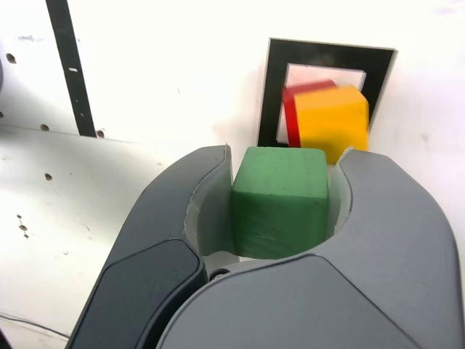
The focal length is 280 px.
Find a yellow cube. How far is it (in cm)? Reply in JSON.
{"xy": [333, 114], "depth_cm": 16.9}
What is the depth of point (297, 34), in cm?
22.0
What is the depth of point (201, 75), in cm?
24.8
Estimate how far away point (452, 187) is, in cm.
26.4
